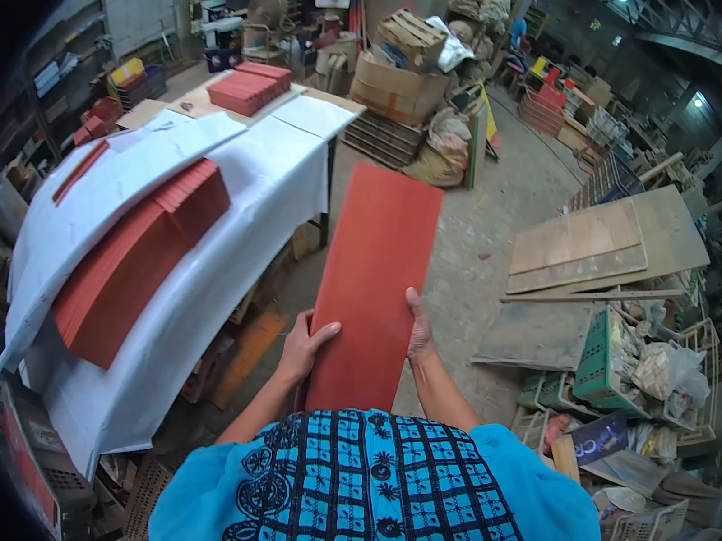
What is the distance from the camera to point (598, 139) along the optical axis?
2.118 meters

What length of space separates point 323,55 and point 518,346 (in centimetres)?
238.7

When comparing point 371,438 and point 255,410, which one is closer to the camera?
point 371,438

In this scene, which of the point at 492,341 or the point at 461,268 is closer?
the point at 492,341

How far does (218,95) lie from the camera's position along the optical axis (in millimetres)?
906

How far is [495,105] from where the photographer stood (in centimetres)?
245.2

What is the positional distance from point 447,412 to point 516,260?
1530 mm

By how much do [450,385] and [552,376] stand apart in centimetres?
97.7

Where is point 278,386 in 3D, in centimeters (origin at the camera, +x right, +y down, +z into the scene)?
(-11.6, 15.7, 34.3)

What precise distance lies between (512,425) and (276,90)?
1.937m

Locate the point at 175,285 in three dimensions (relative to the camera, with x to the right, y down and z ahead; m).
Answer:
(-0.473, 0.035, 0.587)

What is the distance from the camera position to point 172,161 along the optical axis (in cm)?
55.4

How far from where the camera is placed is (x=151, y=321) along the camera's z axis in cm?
53.0

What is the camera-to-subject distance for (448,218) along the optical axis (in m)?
1.728

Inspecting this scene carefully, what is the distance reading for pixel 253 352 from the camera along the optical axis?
119.1 centimetres

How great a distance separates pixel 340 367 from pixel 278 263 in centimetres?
94.6

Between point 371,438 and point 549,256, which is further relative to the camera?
point 549,256

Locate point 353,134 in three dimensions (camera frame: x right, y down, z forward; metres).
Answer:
(-0.069, -0.946, 1.771)

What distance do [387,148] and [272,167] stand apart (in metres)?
1.150

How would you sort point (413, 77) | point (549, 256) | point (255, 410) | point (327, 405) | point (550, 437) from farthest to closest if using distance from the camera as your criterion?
point (549, 256) → point (413, 77) → point (550, 437) → point (327, 405) → point (255, 410)

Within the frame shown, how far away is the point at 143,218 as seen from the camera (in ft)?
1.603

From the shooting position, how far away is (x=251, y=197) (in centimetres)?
72.2

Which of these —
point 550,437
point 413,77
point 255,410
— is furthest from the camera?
point 413,77
